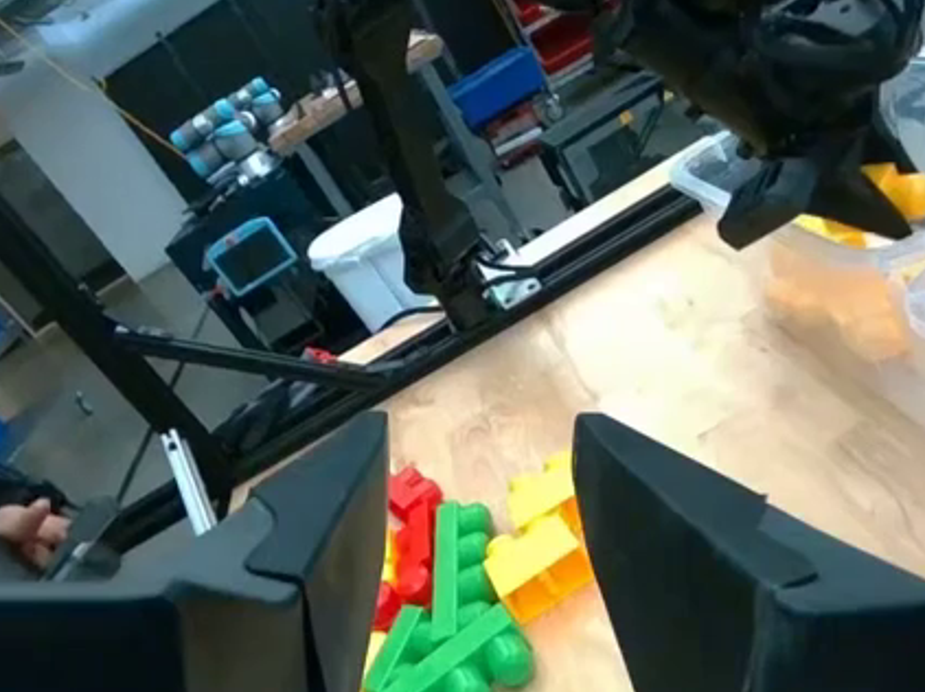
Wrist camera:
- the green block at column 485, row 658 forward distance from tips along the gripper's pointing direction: 24 centimeters.
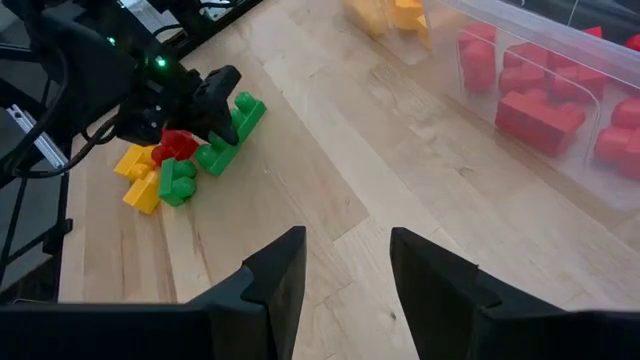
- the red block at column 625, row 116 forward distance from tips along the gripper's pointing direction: 10 centimeters.
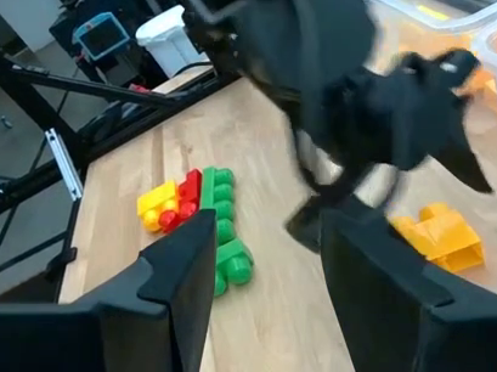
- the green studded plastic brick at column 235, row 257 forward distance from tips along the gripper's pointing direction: 27 centimeters.
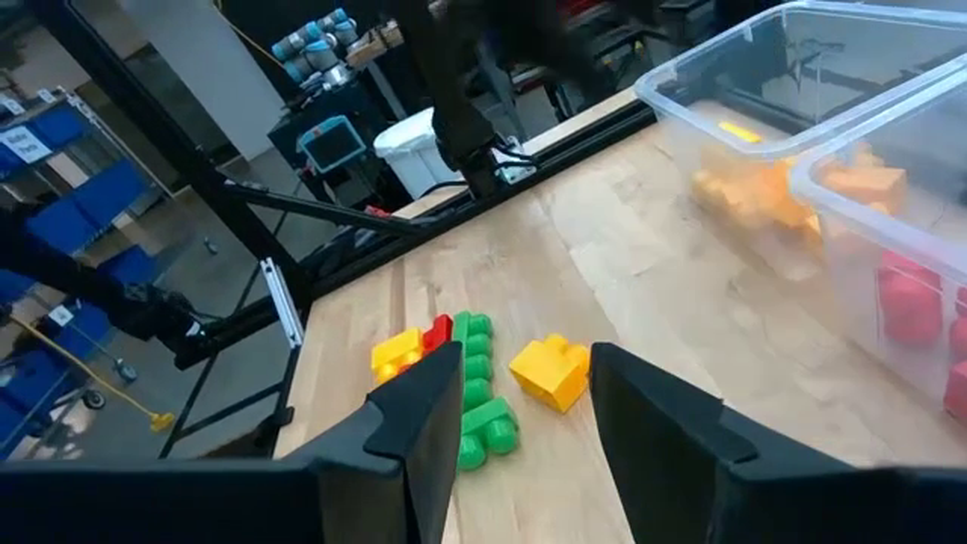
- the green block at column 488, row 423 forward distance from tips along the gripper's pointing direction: 26 centimeters.
